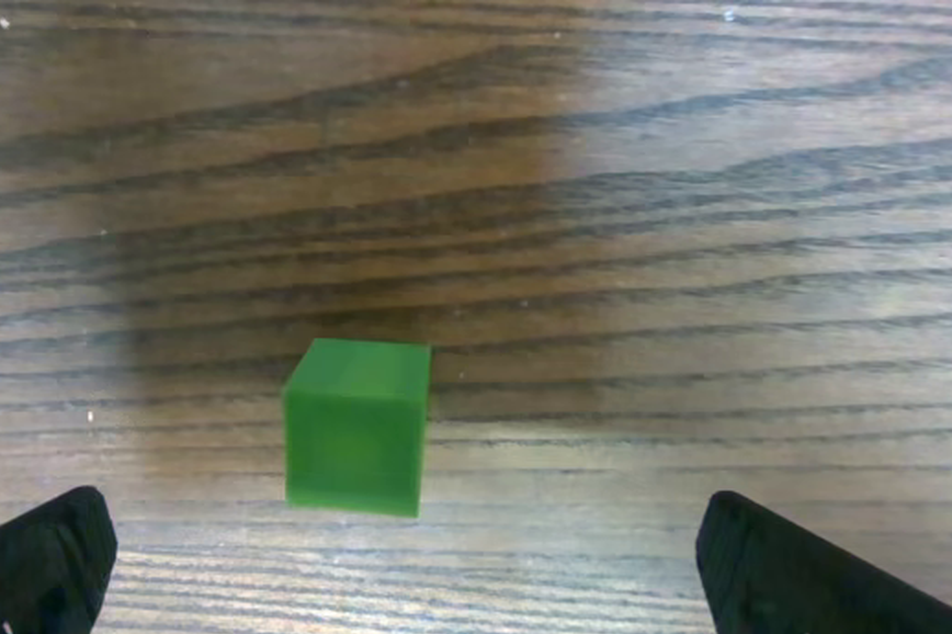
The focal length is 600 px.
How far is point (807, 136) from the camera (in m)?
0.11
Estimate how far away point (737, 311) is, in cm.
12.3
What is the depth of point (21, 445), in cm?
14.7
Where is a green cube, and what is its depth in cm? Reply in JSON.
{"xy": [357, 427], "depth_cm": 10.8}
